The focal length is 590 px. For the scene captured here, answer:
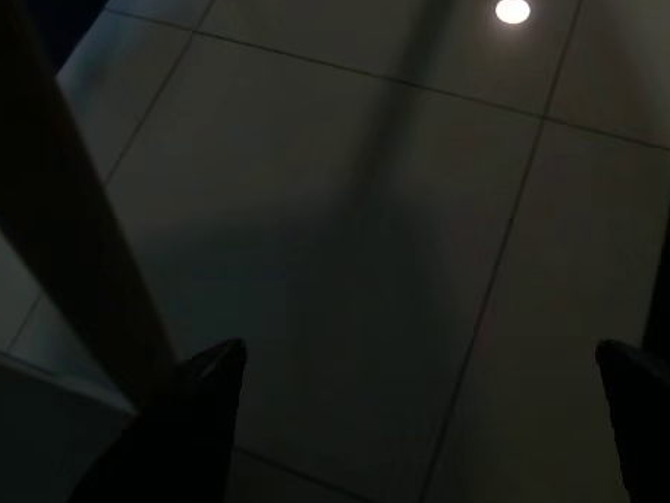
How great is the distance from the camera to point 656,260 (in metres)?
0.75

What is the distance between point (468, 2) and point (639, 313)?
1.829 ft

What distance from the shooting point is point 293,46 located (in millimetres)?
955

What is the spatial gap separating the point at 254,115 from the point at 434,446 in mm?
552

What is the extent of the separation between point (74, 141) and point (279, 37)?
2.527ft

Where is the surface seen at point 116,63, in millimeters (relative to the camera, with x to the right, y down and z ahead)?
(-349, -299, 985)

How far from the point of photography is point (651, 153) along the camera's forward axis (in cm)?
81.5

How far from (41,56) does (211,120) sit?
2.339 ft

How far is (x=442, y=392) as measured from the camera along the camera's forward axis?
715 mm

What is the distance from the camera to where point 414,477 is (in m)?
0.68

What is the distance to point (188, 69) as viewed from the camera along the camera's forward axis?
3.157 ft

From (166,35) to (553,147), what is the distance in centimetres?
64.1

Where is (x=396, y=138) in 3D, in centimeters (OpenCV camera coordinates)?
(9.2, -16.5, 87.4)

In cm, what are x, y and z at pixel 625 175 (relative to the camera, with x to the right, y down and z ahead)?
(41.1, -10.8, 80.8)

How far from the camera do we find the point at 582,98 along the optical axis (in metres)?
0.86

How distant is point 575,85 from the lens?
2.860ft

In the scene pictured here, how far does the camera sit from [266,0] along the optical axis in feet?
3.27

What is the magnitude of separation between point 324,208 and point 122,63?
0.43 m
